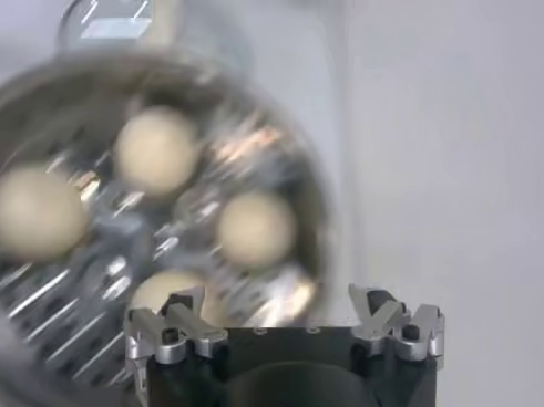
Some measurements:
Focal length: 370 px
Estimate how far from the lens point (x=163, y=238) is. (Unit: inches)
13.2 in

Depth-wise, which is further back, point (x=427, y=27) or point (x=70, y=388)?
point (x=427, y=27)

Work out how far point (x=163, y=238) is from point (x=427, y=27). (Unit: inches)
18.2 in

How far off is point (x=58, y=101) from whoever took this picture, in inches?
12.1 in

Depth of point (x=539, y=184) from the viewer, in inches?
14.1 in

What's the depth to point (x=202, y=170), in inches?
14.6 in

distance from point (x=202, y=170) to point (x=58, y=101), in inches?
5.5 in

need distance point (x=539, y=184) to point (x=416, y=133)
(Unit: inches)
7.3 in

